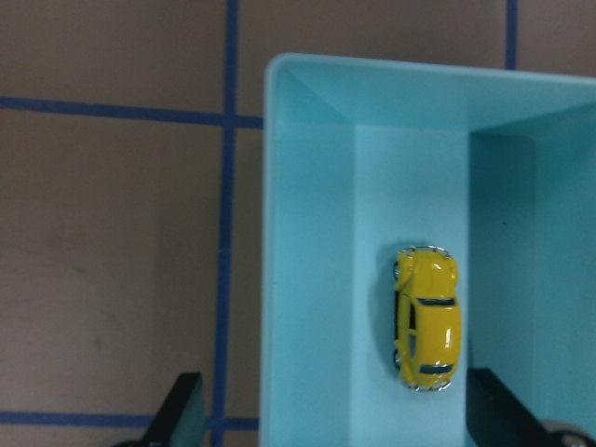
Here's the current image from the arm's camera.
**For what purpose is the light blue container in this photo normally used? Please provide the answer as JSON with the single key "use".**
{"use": "holding or storing items"}

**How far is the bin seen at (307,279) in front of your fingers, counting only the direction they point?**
About 18.4 centimeters.

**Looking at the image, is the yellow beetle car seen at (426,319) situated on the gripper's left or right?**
The answer is right.

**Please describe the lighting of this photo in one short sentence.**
The scene is rather dimly lit.

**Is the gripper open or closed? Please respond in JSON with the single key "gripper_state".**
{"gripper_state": "open"}

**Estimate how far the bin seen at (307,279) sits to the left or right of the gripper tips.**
0.7 centimeters to the left, more or less.

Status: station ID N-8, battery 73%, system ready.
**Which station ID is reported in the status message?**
Station N-8

